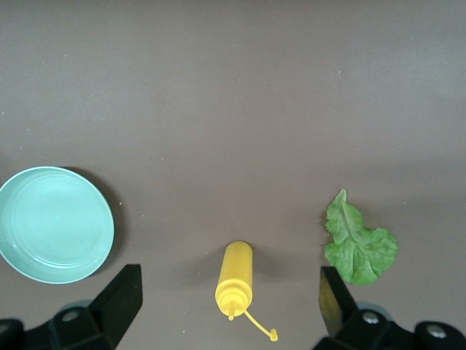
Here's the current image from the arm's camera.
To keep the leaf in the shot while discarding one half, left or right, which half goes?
left
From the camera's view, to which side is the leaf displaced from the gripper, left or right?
right
